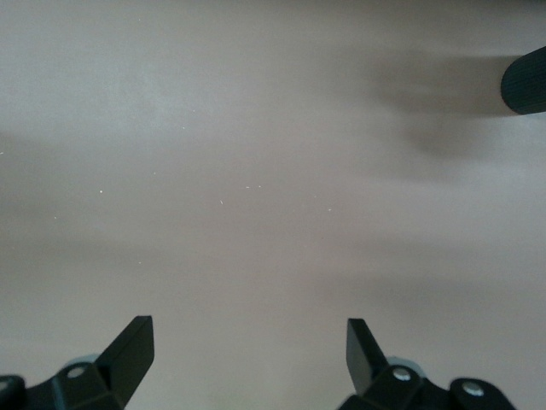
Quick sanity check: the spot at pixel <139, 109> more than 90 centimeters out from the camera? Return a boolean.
False
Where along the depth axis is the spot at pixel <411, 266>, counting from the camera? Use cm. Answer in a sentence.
The spot at pixel <411, 266> lies at roughly 60.3 centimeters from the camera.
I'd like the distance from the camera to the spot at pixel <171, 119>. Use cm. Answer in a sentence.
Measured from the camera, the spot at pixel <171, 119> is 57.4 centimeters away.
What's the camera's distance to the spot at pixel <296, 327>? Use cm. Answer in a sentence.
In this image, the depth of the spot at pixel <296, 327> is roughly 62.8 centimeters.
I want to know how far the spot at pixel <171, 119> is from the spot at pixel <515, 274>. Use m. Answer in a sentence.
As the crow flies, the spot at pixel <171, 119> to the spot at pixel <515, 274> is 0.682 meters.
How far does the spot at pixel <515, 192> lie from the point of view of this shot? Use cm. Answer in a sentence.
Looking through the camera, the spot at pixel <515, 192> is about 57.7 centimeters away.
